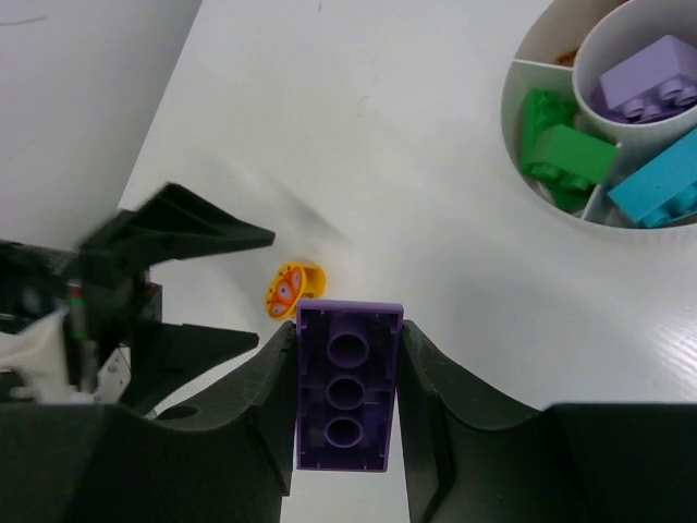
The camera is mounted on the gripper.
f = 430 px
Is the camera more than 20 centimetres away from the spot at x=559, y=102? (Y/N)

Y

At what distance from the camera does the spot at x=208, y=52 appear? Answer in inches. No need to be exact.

23 inches

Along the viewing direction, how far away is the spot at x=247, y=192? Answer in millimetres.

507 millimetres

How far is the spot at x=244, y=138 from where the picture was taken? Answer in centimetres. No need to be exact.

52 centimetres

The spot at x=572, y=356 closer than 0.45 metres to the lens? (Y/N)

Y

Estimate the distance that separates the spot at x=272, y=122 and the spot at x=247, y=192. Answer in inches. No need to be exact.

3 inches

